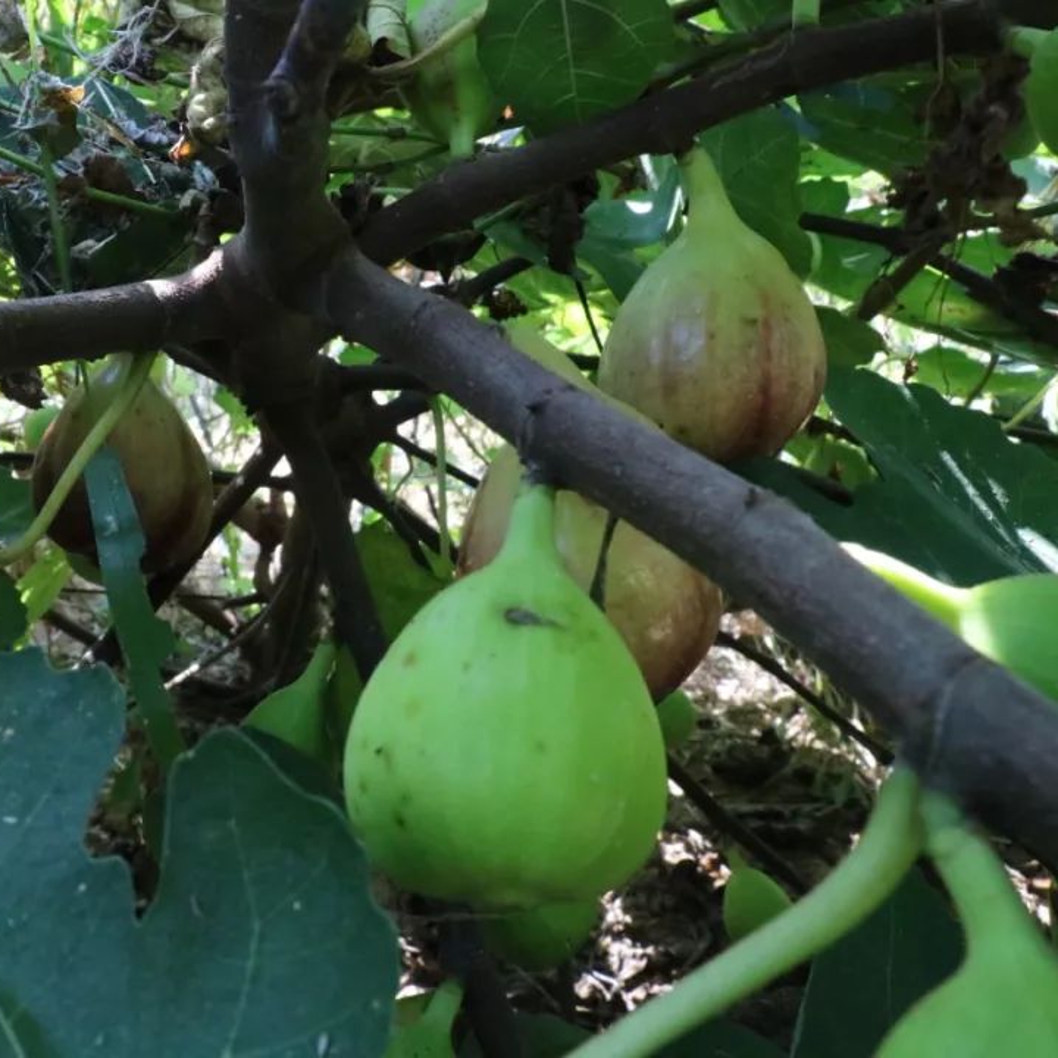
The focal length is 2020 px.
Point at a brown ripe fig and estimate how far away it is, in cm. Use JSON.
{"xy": [716, 335], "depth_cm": 47.0}
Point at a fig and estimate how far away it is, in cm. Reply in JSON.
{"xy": [509, 738], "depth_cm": 32.4}
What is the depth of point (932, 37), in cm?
45.9
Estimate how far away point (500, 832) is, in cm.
32.4
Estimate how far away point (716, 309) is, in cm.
47.2
